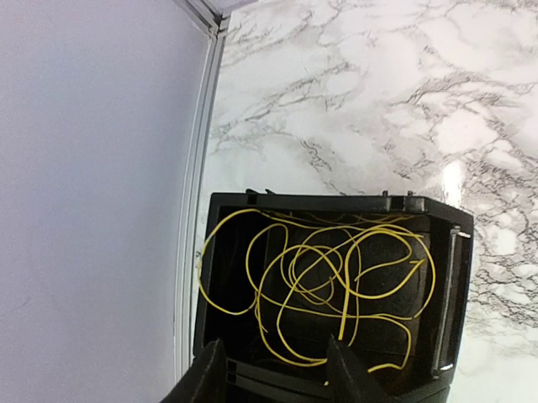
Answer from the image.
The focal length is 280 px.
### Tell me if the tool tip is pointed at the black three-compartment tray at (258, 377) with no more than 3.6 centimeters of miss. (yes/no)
No

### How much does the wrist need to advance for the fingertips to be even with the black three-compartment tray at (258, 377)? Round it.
4 centimeters

